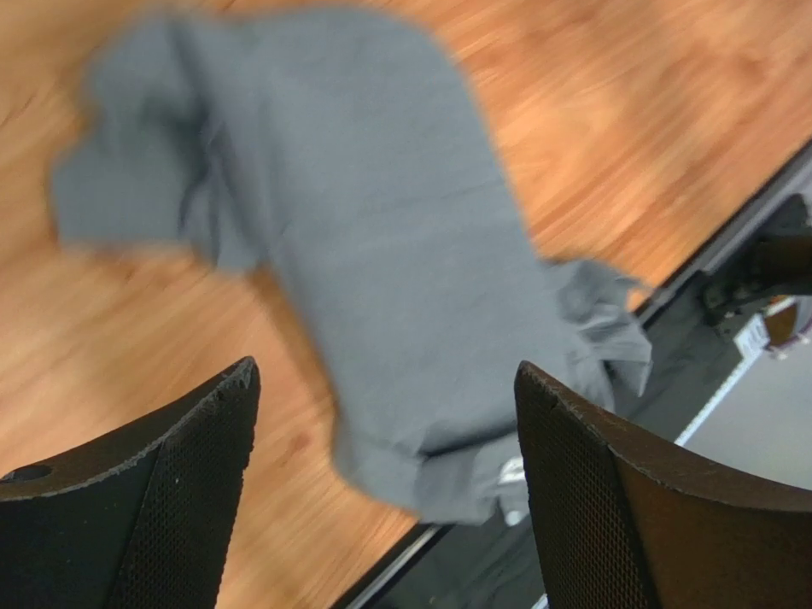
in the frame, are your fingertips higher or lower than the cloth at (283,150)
Lower.
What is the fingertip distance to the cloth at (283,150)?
About 26.0 centimeters.
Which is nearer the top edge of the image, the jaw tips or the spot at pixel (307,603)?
The jaw tips.
